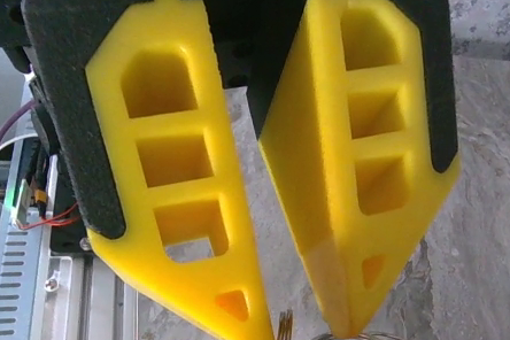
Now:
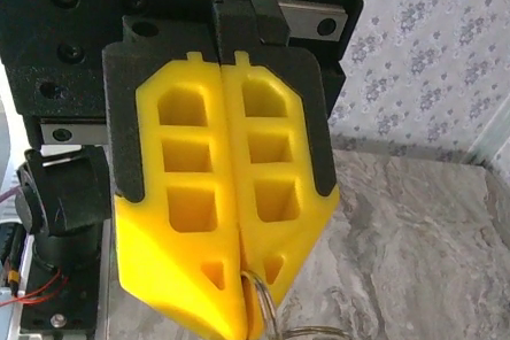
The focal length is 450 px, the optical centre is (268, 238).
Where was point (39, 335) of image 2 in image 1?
[70, 258]
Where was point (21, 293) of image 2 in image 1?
[49, 214]
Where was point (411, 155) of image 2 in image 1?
[474, 53]
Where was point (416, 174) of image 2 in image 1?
[477, 76]
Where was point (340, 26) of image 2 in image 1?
moved
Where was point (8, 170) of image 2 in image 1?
[27, 78]
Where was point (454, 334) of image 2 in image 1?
[502, 262]
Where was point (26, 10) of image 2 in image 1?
moved
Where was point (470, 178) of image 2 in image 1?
out of view
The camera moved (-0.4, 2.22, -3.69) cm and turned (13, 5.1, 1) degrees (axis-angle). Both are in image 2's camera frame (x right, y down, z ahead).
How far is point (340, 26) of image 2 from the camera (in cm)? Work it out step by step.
Match in image 1: it moved, so can't triangulate
Depth ~ 13.8 cm
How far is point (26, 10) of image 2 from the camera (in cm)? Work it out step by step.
Match in image 1: it moved, so can't triangulate
Depth ~ 10.5 cm
